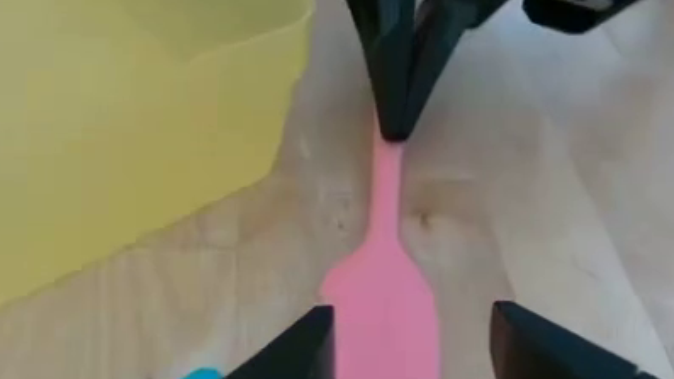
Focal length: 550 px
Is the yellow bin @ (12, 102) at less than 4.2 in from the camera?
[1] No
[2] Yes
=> 1
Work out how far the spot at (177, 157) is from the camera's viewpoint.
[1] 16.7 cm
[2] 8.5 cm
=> 1
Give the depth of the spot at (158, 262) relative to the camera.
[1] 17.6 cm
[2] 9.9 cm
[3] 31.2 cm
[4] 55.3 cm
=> 1
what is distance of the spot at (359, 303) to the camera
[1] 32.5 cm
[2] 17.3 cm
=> 2
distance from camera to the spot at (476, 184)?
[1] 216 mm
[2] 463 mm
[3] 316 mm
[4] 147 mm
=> 1
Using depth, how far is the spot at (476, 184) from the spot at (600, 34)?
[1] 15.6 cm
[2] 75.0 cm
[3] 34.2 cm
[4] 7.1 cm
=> 1
